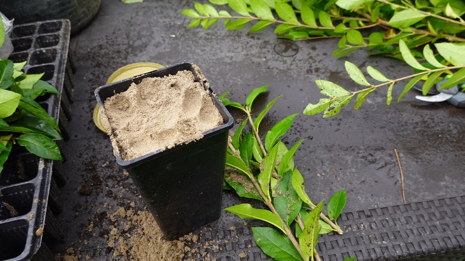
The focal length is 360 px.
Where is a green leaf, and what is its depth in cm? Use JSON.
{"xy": [256, 214], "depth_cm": 35.6}
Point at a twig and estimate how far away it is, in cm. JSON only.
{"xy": [401, 176], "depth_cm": 43.0}
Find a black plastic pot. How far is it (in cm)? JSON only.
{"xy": [179, 170], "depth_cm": 30.6}
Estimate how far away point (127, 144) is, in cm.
28.3
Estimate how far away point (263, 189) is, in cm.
38.5
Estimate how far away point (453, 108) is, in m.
0.49
